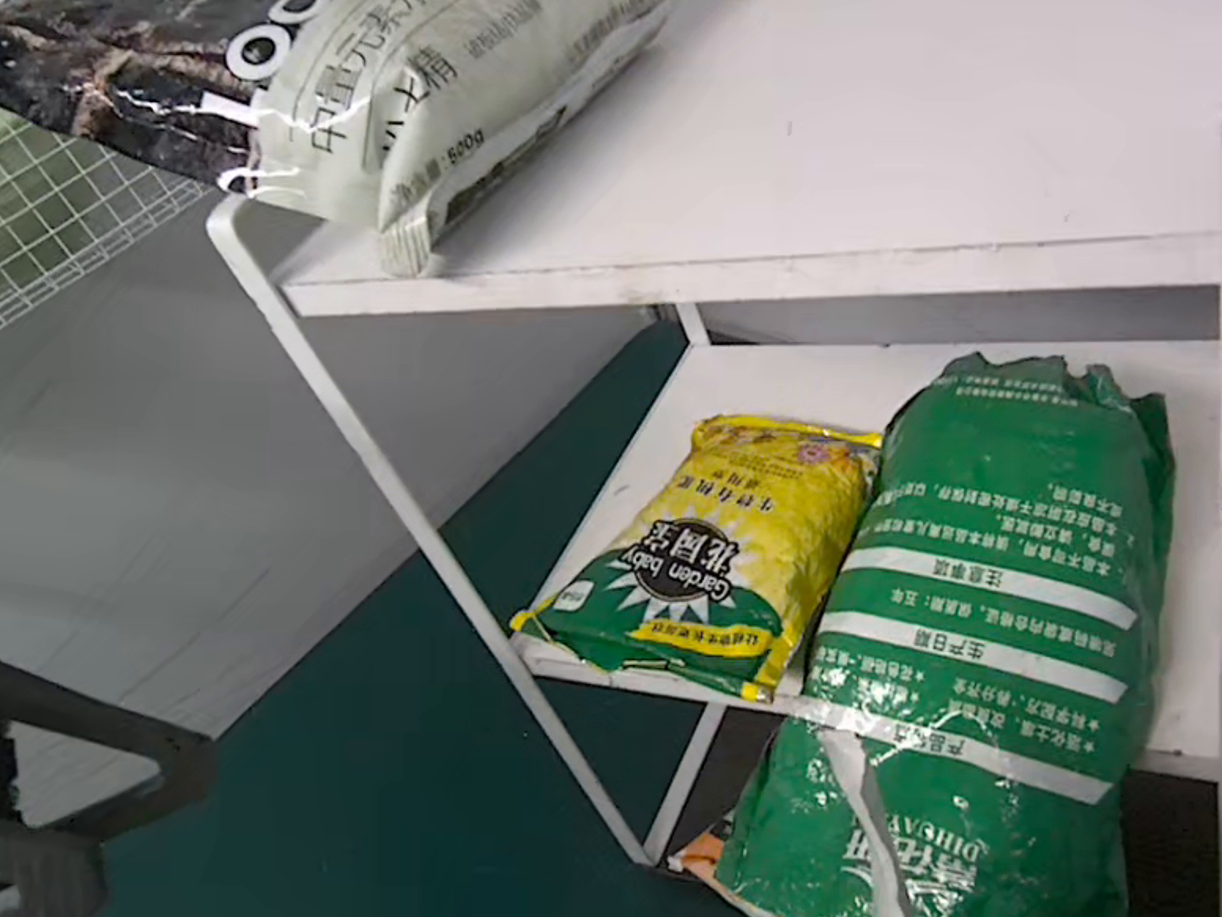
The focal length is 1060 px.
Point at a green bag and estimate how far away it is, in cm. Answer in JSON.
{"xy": [991, 631], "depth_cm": 34.2}
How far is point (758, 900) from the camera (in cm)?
34.5
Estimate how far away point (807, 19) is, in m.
0.360
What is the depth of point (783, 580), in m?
0.390
